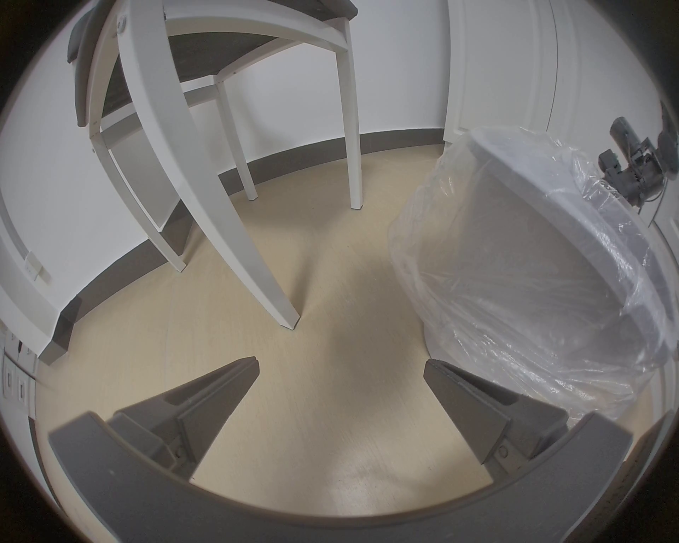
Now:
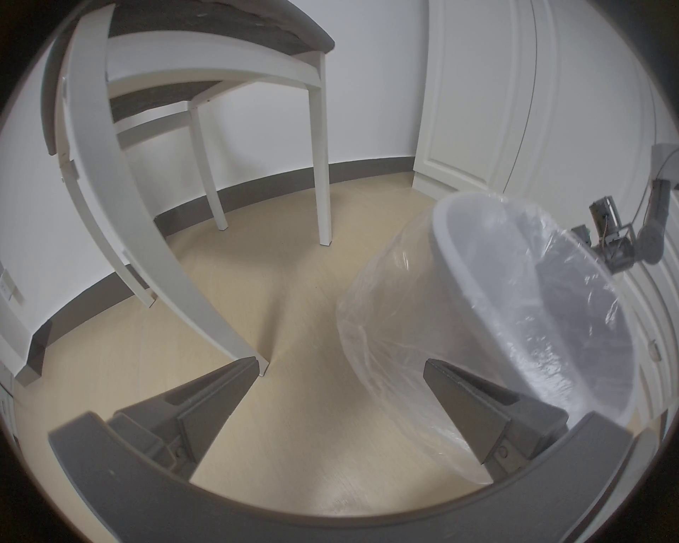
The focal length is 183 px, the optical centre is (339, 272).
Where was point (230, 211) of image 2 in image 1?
[260, 183]
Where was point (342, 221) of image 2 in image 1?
[373, 187]
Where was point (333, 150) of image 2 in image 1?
[363, 119]
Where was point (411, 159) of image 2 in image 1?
[440, 131]
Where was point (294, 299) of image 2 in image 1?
[326, 258]
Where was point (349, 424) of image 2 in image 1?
[381, 381]
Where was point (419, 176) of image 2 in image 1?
[450, 146]
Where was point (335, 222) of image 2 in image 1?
[365, 188]
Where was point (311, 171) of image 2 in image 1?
[340, 139]
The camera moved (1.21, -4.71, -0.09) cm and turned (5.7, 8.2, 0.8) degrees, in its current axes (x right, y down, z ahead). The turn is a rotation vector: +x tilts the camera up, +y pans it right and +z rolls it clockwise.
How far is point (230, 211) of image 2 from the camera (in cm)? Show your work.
Same point in image 1: (260, 183)
Lens distortion: too large to triangulate
Depth ≈ 63.5 cm
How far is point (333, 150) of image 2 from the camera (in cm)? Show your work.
Same point in image 1: (363, 119)
Lens distortion: too large to triangulate
Depth ≈ 69.7 cm
